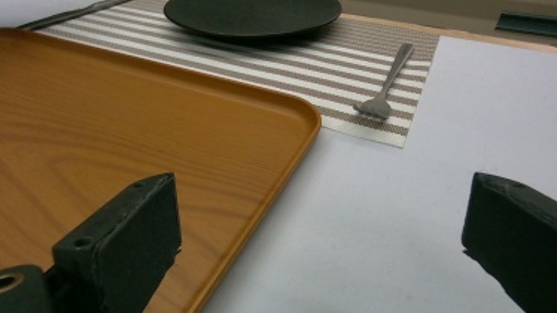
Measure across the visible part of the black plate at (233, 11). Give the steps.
Physical size ≈ 19.8 cm
Edge pixels: (166, 11), (340, 11)
Size in pixels = 340 - 166 = 174 px
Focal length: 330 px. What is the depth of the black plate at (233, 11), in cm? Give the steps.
Depth = focal length · physical size / size in pixels = 330 · 19.8 / 174 = 37.6 cm
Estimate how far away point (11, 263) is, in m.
0.14
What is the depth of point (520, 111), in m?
0.26
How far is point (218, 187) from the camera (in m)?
0.18
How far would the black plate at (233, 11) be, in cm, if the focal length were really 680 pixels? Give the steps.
Depth = focal length · physical size / size in pixels = 680 · 19.8 / 174 = 77.4 cm
